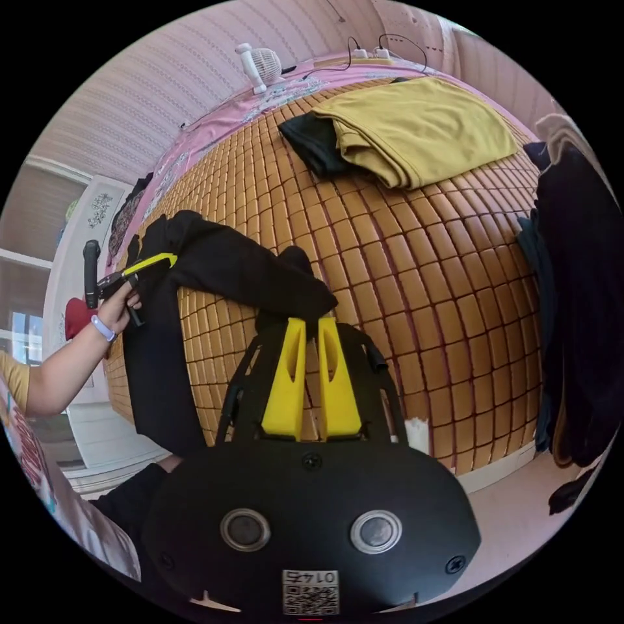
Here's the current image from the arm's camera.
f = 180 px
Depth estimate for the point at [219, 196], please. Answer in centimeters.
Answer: Maybe 34 cm.
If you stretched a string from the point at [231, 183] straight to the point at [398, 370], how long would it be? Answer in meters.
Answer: 0.49 m or so.
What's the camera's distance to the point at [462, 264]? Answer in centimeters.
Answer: The camera is 16 cm from the point at [462, 264].
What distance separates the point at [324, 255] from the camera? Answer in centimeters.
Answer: Somewhere near 22 cm.
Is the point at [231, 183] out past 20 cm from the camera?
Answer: Yes
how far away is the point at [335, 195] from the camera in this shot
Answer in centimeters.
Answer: Around 23 cm.
